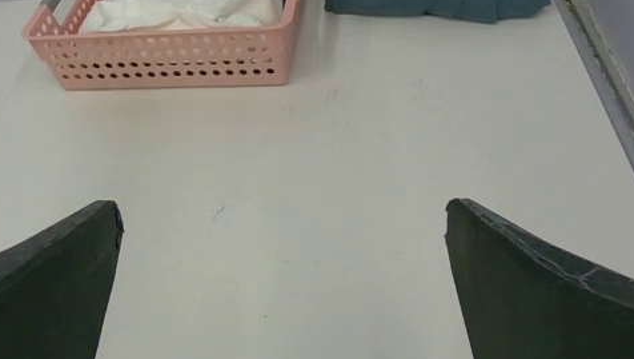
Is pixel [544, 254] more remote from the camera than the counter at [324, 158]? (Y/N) N.
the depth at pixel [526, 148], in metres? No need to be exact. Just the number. 0.54
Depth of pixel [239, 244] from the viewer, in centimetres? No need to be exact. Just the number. 49
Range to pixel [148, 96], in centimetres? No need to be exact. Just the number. 63
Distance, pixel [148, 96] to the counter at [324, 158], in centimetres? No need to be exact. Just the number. 22
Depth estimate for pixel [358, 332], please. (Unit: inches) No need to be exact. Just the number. 17
